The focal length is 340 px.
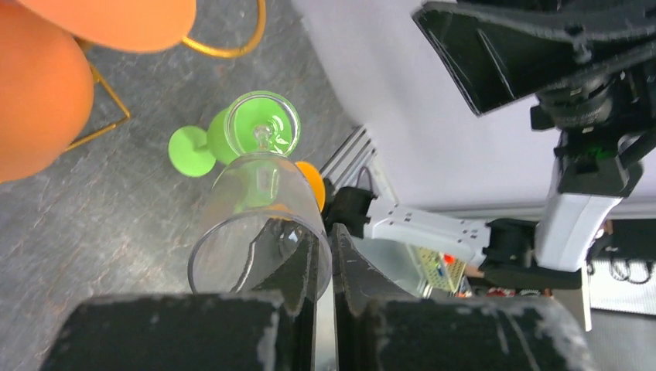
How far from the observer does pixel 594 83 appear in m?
0.241

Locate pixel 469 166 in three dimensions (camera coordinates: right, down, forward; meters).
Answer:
(0.319, -0.047, 0.783)

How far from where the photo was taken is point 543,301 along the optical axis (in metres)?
0.034

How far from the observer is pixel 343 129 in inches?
31.27

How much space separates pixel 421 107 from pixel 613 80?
510 mm

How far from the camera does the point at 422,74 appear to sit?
701 mm

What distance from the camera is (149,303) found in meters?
0.033

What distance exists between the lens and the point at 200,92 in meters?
0.512

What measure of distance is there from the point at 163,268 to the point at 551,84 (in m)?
0.470

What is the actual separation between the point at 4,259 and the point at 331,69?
0.639m

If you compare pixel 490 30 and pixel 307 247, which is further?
pixel 490 30

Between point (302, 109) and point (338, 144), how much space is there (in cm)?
13.1

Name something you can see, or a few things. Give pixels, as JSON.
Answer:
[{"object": "bowl", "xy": [254, 212]}]

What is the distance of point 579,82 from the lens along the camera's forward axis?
189mm

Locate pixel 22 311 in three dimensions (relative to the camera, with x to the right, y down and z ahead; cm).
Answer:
(-31.6, 12.7, 33.7)

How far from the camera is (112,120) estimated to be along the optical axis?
16.34 inches

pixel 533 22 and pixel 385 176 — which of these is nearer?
pixel 533 22

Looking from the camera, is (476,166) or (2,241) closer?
(2,241)
